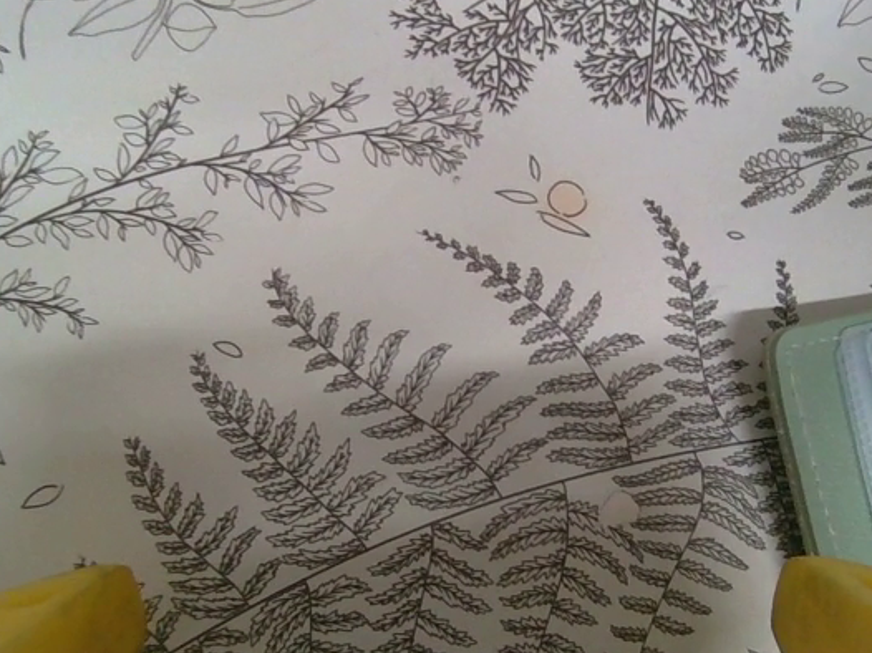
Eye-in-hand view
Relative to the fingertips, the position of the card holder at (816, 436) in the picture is higher.
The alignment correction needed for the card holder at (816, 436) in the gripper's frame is 62 millimetres right and 10 millimetres up.
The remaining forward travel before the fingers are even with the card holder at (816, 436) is 25 millimetres.
